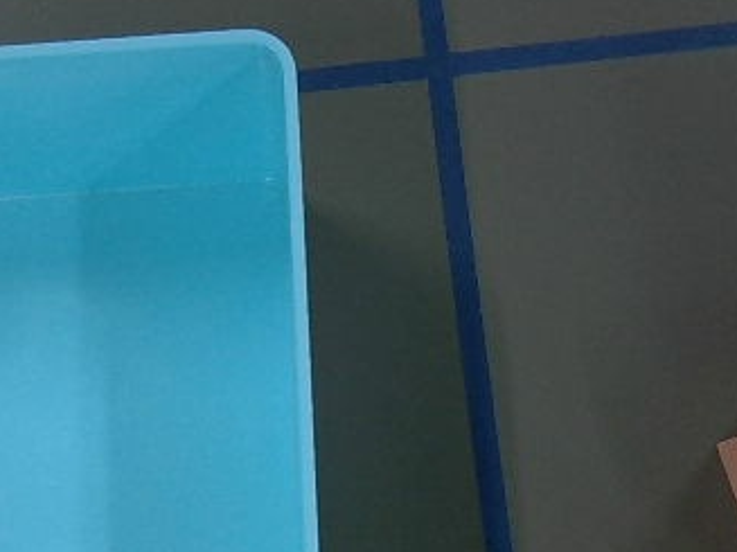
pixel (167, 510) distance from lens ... 386 millimeters.
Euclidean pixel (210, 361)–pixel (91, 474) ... 63 millimeters.
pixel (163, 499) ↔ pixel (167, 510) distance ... 5 millimeters.
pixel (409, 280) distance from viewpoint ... 414 millimeters.
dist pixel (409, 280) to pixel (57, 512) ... 162 millimeters.
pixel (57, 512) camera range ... 385 millimeters.
